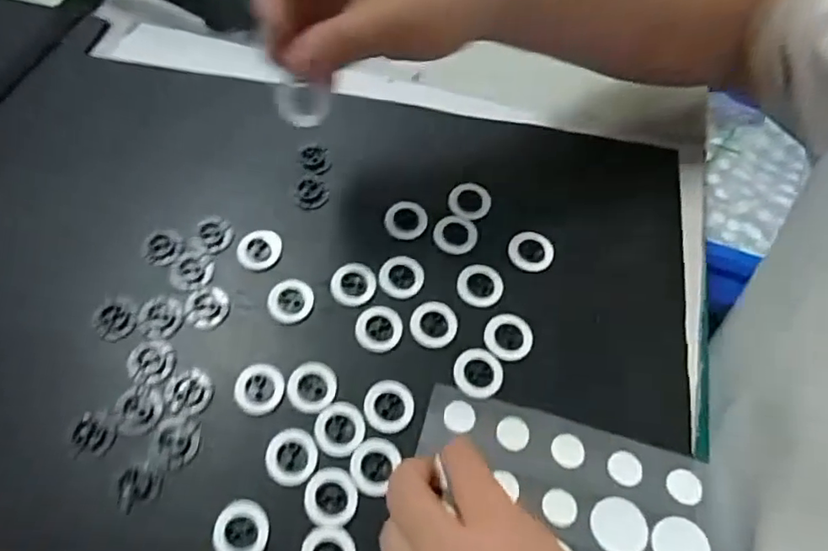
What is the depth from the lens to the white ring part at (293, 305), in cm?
34.7
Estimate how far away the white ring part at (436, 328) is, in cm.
33.8
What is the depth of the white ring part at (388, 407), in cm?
31.7
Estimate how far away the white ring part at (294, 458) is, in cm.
30.4
